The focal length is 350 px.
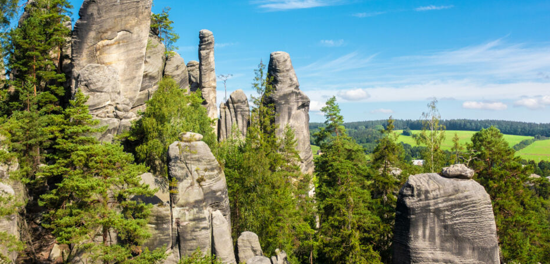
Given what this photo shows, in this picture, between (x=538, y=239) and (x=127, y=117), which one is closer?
(x=538, y=239)

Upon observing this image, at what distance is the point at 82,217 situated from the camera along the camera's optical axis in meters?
17.3

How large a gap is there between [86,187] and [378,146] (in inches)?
807

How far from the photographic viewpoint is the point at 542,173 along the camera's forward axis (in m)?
55.0

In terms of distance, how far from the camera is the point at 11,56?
92.4 ft

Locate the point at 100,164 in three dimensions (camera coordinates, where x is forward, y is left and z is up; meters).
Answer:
(18.07, 8.93, -1.68)

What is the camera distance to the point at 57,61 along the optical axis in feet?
95.7

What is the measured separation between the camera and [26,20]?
26687mm

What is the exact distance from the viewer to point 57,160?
18947 millimetres

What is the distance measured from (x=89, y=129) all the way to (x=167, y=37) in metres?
22.2

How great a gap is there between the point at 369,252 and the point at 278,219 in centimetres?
673

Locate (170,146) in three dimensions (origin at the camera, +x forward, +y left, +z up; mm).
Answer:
(21303, 6313, -883)

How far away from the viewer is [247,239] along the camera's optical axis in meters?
22.9

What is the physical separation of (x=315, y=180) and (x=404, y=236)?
22187 mm

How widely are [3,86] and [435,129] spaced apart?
108ft

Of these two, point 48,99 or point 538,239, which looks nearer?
point 538,239

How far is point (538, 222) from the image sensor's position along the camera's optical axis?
2673 centimetres

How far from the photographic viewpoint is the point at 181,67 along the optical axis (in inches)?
1358

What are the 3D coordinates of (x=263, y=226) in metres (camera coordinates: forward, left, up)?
(24.47, 0.79, -6.47)

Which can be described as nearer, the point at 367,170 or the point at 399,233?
the point at 399,233

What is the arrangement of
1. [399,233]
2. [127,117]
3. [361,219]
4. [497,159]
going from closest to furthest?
1. [399,233]
2. [361,219]
3. [497,159]
4. [127,117]

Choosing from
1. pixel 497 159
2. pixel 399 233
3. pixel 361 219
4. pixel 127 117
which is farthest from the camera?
pixel 127 117

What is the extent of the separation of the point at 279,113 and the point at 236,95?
1000 cm
